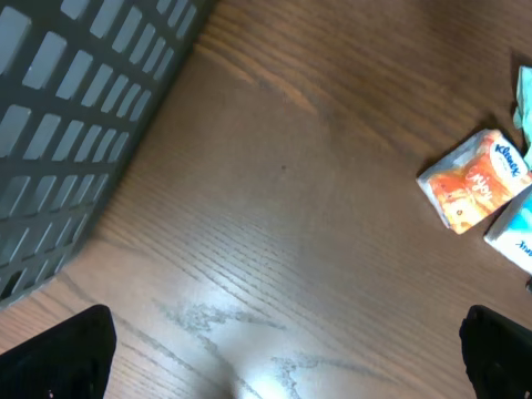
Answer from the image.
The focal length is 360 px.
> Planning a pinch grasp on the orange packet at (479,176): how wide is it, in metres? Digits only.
0.074
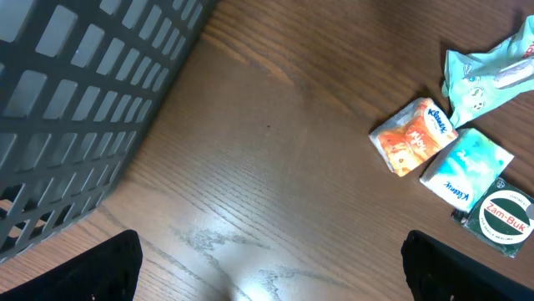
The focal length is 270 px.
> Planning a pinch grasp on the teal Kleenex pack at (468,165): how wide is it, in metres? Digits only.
0.074
